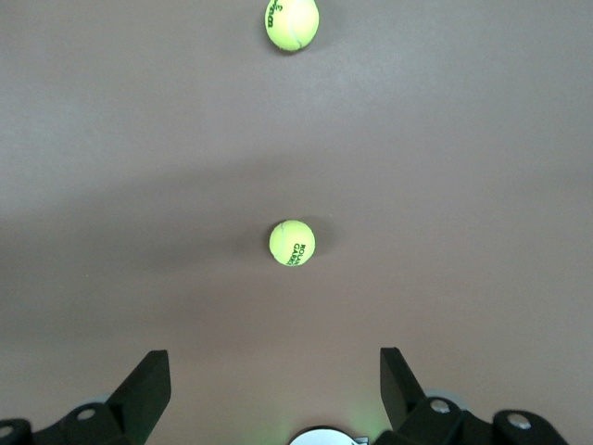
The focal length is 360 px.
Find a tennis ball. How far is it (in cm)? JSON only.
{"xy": [291, 19], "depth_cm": 42.9}
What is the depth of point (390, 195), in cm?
55.4
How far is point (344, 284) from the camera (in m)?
0.60
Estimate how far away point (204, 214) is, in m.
0.56
